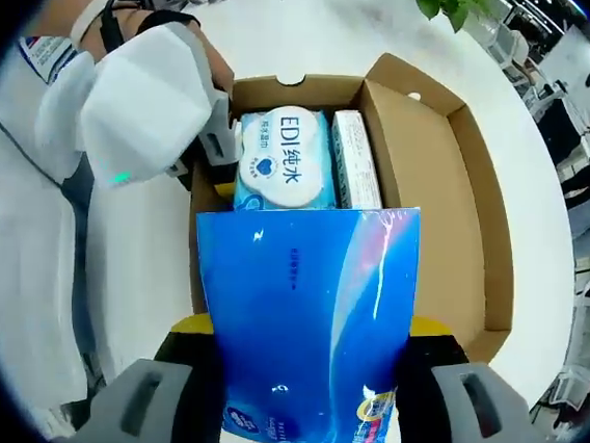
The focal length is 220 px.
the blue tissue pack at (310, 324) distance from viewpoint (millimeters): 69
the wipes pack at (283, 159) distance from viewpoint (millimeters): 188
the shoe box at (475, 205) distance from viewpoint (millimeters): 199
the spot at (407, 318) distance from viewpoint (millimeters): 70
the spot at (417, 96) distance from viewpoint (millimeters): 199
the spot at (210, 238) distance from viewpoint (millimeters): 77
